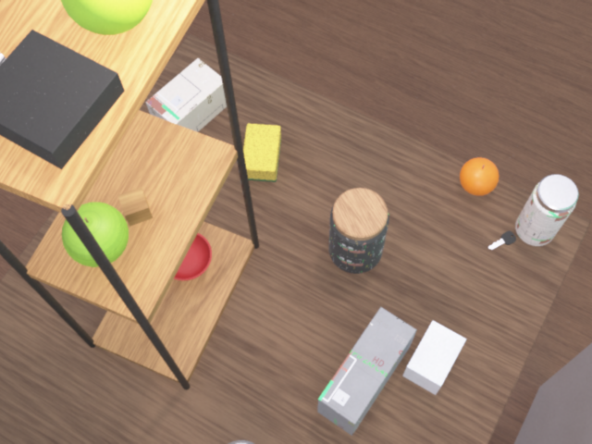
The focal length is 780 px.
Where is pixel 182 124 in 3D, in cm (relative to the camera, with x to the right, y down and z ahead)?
(-19.0, -16.4, 130.9)

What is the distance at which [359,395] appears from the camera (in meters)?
1.08

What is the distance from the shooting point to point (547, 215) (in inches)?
45.65

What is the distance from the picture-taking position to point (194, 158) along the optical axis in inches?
38.54

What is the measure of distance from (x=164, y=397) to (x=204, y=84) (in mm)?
519

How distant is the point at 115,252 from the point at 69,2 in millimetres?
330

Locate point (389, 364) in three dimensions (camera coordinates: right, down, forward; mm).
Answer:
(131, 200, 1095)

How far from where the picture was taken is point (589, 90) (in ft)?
8.05

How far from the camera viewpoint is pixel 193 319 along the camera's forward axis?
121.0 centimetres

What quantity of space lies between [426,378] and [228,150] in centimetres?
43.9

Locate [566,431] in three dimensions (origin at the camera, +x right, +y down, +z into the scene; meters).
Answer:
(0.514, 0.398, 1.492)

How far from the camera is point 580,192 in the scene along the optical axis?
2308 mm

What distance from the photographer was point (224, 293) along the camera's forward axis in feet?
4.02

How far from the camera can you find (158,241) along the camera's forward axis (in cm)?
93.3

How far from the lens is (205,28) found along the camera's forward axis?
101.85 inches

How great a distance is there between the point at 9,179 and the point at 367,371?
0.62 m

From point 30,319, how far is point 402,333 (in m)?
0.58
